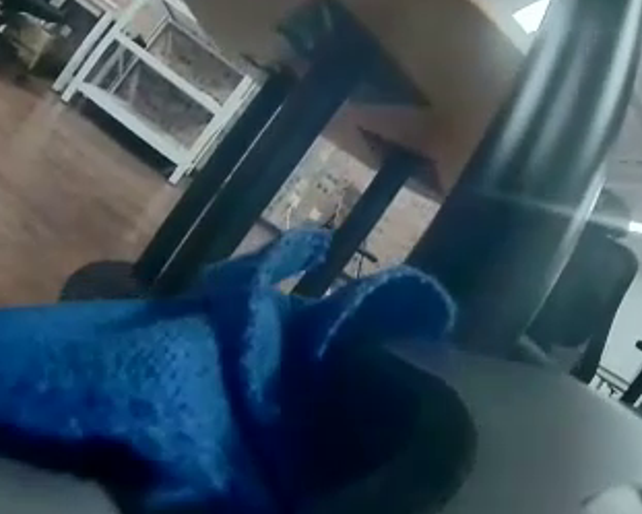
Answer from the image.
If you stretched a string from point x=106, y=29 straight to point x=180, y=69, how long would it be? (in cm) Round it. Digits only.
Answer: 71
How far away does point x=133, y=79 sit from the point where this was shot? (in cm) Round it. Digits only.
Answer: 225
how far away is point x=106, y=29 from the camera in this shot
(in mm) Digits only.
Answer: 1595
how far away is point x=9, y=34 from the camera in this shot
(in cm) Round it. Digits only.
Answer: 118
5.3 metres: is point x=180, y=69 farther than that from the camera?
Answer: No.
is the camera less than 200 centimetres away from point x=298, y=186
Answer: No.
